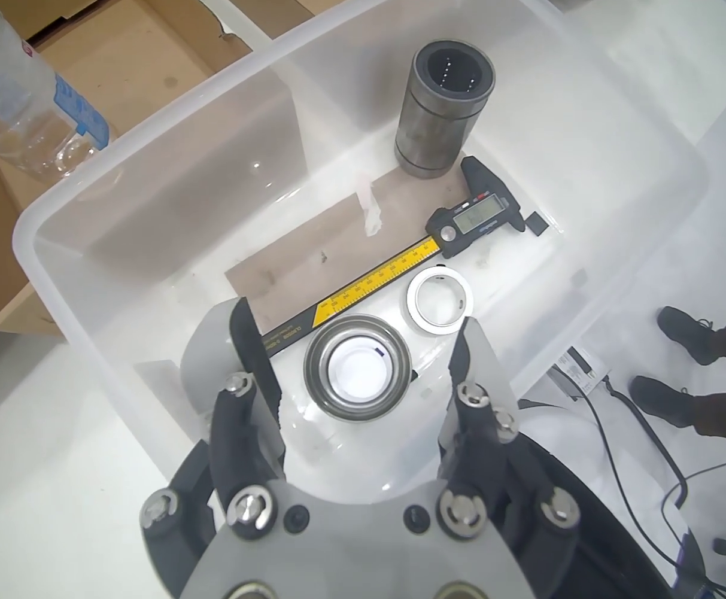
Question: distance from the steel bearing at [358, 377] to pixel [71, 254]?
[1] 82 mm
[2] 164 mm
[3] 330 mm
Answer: 2

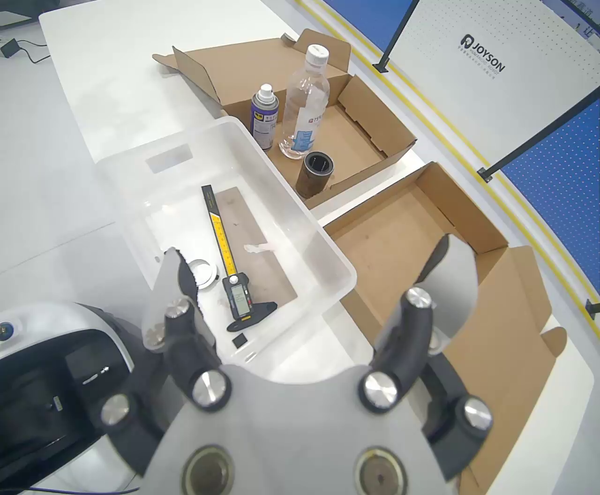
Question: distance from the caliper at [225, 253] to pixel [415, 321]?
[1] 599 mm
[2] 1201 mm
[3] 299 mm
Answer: 3

